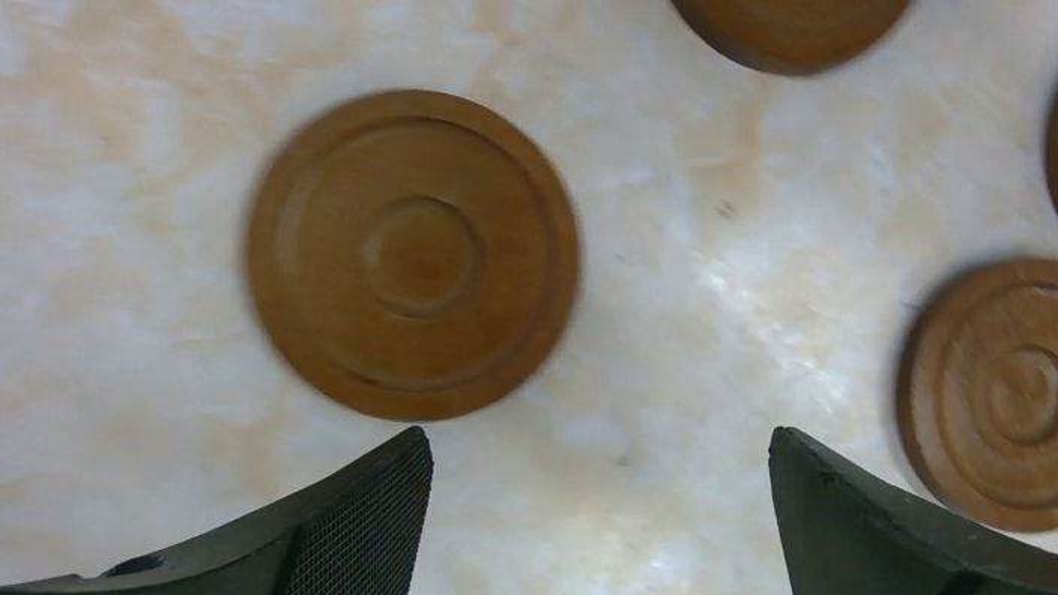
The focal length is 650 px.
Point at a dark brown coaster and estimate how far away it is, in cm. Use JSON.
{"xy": [414, 247], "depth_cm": 21.7}
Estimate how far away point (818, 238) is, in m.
0.248
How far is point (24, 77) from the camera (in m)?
0.202
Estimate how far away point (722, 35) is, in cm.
23.3
